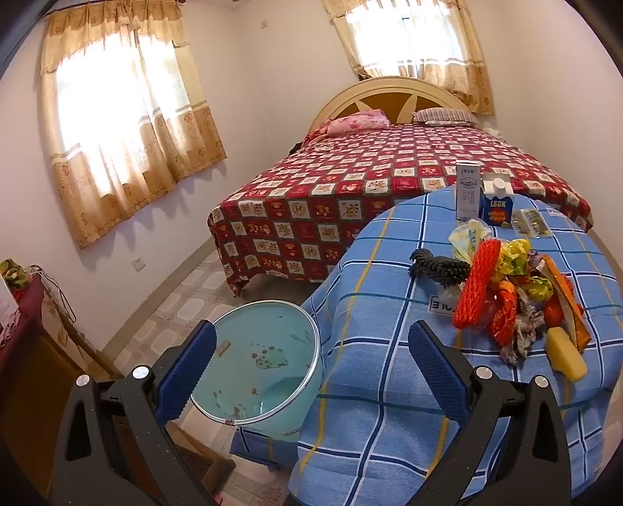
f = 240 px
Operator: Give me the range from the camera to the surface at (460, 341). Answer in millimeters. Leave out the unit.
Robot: 235
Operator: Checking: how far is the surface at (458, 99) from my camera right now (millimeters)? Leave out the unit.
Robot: 1763
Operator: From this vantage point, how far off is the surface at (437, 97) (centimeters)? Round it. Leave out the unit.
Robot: 185
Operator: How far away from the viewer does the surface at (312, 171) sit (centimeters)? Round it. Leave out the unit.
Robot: 110
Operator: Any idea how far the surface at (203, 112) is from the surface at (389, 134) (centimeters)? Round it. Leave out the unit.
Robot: 164
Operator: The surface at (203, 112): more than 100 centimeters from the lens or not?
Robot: yes
